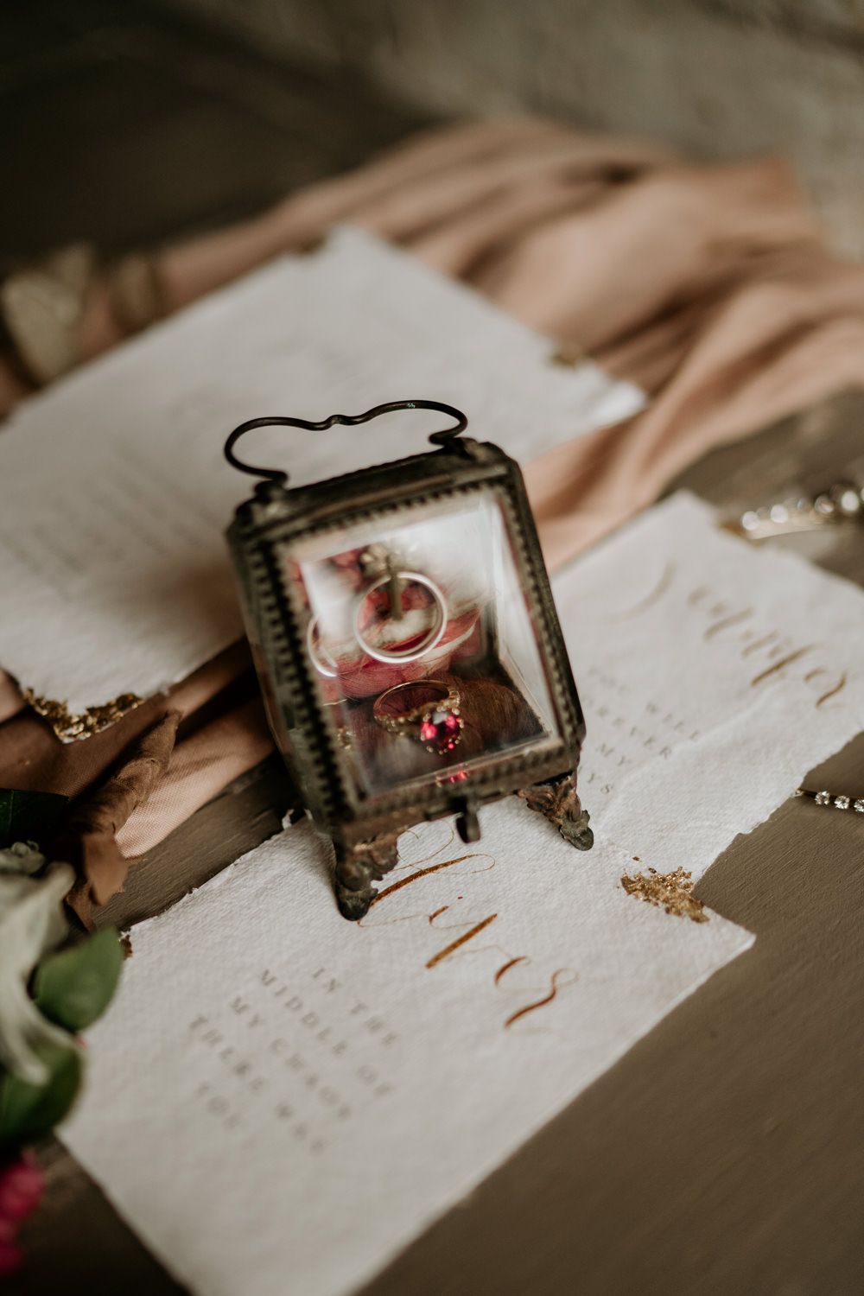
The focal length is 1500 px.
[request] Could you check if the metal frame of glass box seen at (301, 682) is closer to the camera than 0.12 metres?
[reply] No
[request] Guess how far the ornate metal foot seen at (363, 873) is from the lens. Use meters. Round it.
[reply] About 0.31 metres
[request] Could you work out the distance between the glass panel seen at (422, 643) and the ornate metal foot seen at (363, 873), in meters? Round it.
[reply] About 0.05 metres
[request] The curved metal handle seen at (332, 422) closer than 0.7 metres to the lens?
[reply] Yes
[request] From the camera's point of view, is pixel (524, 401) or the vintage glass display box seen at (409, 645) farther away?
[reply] Pixel (524, 401)
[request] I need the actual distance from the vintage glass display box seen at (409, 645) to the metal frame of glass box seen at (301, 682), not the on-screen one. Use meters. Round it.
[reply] About 0.03 metres
